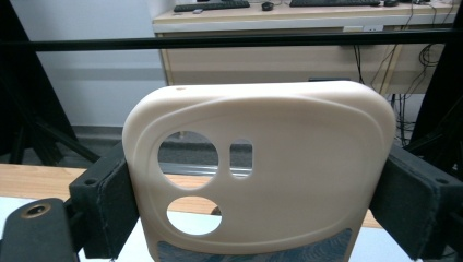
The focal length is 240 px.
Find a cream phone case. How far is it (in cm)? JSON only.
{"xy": [262, 168], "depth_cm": 7.4}
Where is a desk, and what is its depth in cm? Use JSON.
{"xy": [284, 11], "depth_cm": 118.4}
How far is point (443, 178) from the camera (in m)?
0.065
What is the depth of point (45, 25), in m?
1.289
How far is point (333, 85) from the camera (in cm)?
6.7
